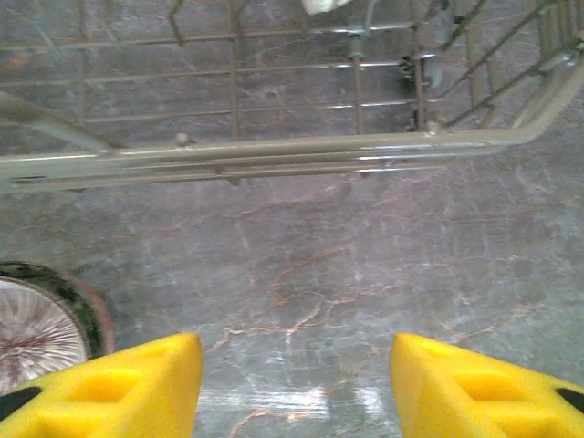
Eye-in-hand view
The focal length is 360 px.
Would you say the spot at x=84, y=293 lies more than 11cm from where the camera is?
Yes.
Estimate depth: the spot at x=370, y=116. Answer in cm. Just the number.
28.6
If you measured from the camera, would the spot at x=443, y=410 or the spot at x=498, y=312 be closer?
spot at x=443, y=410
